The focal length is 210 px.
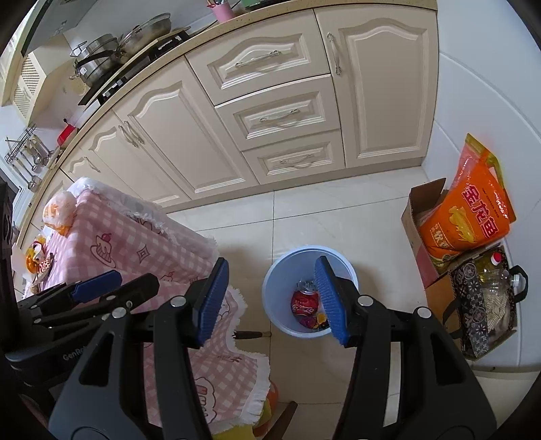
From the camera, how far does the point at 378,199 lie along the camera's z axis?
83.9 centimetres

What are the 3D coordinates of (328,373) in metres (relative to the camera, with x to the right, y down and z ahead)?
(0.195, 0.566, 0.532)

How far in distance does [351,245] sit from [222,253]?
583 mm

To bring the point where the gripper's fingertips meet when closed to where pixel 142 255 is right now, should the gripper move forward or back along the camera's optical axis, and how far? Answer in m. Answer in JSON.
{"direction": "forward", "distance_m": 0.156}

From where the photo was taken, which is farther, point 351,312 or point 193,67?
point 193,67

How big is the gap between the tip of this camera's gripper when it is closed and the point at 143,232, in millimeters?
274

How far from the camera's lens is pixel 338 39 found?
43.1cm

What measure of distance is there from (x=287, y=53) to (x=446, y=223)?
69.9 cm

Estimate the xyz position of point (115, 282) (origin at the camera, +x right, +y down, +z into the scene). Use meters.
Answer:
(-0.153, 0.072, 0.153)

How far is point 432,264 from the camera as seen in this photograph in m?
0.458

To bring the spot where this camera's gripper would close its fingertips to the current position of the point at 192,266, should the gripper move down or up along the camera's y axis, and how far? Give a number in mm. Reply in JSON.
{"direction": "down", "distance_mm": 81}

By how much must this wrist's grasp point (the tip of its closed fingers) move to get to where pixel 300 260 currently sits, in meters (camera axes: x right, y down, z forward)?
(0.081, 0.114, 0.463)

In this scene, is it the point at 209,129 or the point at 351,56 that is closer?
the point at 351,56

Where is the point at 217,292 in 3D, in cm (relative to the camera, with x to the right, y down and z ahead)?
(-2.6, 4.0, 9.1)

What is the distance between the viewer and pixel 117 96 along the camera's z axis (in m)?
0.544

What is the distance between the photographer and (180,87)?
56.8 centimetres

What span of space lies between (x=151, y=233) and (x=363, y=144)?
2.588 ft

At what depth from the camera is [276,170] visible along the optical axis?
913 millimetres

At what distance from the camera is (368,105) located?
2.002 ft

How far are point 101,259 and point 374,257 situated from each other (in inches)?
32.04

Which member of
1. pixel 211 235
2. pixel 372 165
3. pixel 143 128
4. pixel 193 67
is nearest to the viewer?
pixel 193 67

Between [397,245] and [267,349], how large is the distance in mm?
637

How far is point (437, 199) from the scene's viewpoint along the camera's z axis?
64.0 centimetres

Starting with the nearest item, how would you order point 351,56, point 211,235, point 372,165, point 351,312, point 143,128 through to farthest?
point 351,312
point 351,56
point 143,128
point 372,165
point 211,235

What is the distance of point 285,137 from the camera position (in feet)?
2.488

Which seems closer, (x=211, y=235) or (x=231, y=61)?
(x=231, y=61)

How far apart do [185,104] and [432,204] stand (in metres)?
1.010
